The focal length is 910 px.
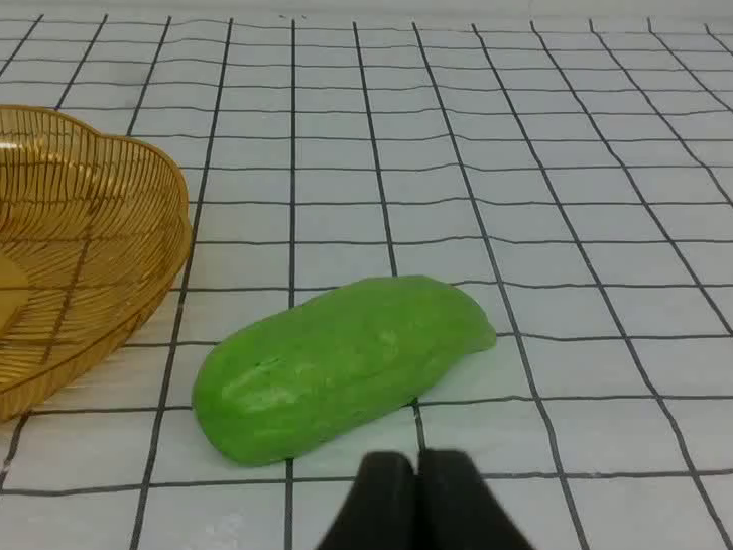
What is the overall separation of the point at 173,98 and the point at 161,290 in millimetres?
273

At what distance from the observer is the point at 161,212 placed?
0.412 metres

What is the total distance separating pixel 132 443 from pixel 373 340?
9.3 cm

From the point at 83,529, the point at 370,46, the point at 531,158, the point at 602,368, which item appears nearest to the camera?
the point at 83,529

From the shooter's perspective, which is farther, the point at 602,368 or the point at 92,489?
the point at 602,368

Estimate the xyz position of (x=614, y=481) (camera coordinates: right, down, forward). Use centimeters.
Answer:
(8.5, 7.1, 31.3)

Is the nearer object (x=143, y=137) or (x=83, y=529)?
(x=83, y=529)

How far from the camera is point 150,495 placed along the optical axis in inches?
11.96

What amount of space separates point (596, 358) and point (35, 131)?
0.286 metres

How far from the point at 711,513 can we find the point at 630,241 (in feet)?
0.575

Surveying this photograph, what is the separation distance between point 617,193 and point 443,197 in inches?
3.78

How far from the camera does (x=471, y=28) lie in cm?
71.2

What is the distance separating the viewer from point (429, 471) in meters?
0.107

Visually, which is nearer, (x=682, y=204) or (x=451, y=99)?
(x=682, y=204)

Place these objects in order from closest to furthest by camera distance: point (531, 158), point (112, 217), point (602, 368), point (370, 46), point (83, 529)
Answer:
point (83, 529)
point (602, 368)
point (112, 217)
point (531, 158)
point (370, 46)

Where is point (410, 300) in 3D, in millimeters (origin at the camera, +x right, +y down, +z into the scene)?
(16, 9, 333)

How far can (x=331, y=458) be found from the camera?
1.046 ft

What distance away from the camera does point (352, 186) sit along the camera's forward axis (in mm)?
491

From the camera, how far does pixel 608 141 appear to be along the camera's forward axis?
1.800 feet

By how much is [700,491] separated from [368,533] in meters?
0.251

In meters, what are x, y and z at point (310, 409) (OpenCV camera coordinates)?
(-0.018, 0.044, 0.298)

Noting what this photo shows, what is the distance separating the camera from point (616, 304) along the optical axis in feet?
1.324

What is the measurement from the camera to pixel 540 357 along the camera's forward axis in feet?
1.212
